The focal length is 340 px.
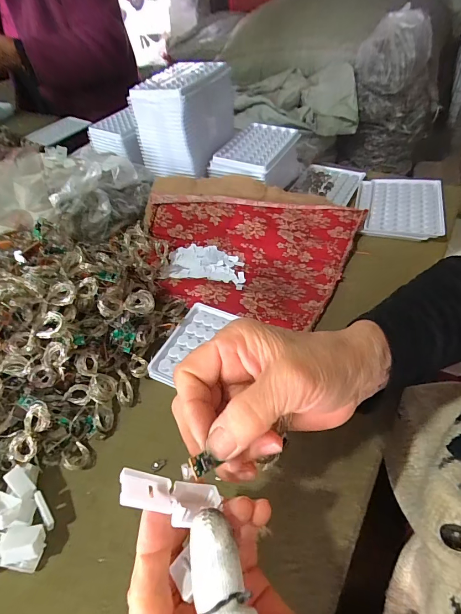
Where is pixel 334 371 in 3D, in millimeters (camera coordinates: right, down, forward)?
(55, 34, 181)

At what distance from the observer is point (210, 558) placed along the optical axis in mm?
157

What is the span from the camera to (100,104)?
1.023 meters

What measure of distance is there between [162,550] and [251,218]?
0.378m

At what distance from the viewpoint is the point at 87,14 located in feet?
2.855

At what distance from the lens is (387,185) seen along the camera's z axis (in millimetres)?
517

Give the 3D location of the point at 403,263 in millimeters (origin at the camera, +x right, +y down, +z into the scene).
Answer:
(217, -54, 429)

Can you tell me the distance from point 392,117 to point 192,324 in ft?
5.023

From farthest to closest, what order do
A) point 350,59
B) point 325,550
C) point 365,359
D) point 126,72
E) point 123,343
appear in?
point 350,59, point 126,72, point 123,343, point 325,550, point 365,359

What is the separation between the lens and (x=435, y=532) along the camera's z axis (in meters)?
0.258

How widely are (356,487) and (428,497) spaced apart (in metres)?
0.068

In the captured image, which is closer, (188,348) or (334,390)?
(334,390)

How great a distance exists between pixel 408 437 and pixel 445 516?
0.368 ft

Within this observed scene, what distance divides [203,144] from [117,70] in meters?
0.707

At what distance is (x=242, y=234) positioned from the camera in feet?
1.483

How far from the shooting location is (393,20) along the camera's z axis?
1319 millimetres

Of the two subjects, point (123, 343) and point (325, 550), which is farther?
point (123, 343)

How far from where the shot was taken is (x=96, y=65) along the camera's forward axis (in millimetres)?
952

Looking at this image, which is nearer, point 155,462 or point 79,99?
point 155,462

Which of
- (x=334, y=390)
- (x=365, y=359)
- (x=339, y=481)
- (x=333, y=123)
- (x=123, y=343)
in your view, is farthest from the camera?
(x=333, y=123)

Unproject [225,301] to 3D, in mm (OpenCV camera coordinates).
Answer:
(-5, -7, 388)

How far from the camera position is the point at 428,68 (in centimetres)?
141.3

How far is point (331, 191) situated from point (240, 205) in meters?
0.166
